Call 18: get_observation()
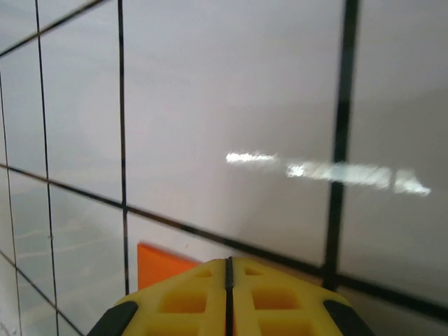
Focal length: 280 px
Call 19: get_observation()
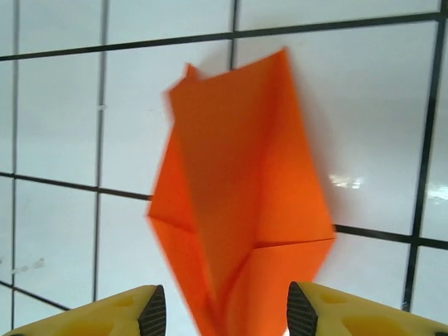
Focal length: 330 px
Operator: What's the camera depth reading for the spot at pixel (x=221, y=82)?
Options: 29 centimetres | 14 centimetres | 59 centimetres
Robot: 14 centimetres
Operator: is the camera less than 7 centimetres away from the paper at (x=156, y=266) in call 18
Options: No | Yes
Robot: No
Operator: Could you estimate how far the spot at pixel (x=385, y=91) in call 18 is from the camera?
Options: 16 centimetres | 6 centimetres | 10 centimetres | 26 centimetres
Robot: 6 centimetres
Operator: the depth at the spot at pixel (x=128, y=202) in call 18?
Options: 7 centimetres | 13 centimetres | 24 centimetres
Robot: 13 centimetres
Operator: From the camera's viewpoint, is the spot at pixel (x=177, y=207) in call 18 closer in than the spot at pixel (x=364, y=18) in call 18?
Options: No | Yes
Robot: No
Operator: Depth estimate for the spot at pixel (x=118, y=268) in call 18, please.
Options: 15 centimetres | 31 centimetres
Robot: 15 centimetres
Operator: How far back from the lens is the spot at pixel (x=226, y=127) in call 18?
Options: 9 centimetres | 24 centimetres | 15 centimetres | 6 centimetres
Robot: 9 centimetres
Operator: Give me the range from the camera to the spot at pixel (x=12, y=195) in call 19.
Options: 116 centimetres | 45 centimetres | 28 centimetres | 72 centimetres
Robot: 28 centimetres
